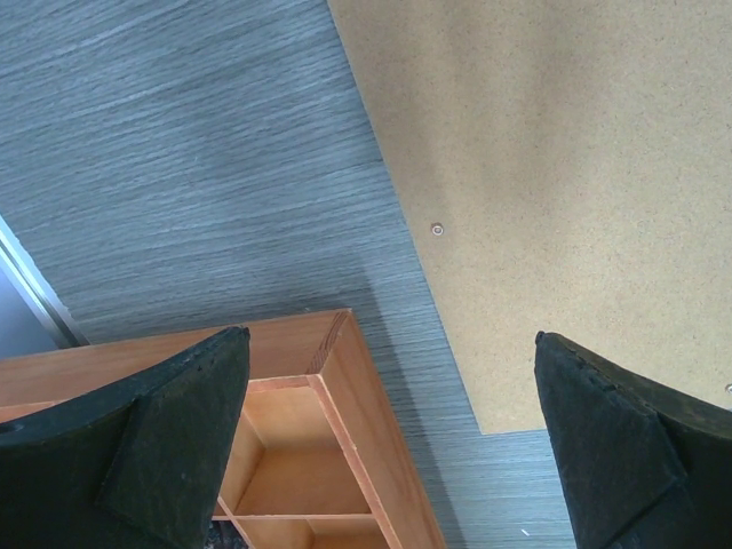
distance camera to the spot at pixel <8, 334>: 0.337 m.
the backing board at <646, 172> distance from viewpoint: 0.176 m.
viewer distance to the spot at pixel <484, 38>: 0.168 m.
depth of the spot at pixel <268, 192>: 0.219 m.
camera range to the spot at pixel <503, 302>: 0.218 m.
the backing board at <646, 172> / the spot at pixel <662, 308> distance: 0.062 m.
